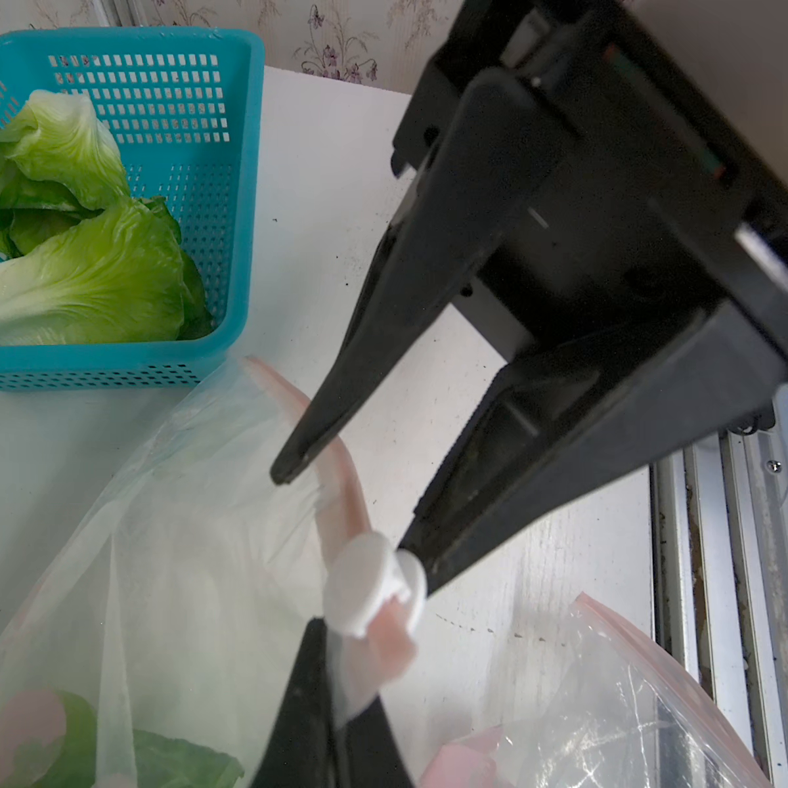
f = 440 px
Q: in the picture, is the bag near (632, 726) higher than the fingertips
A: No.
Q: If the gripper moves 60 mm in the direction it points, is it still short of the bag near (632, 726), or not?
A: Yes.
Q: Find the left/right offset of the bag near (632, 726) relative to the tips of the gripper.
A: Roughly 0.185 m to the right for the bag near (632, 726).
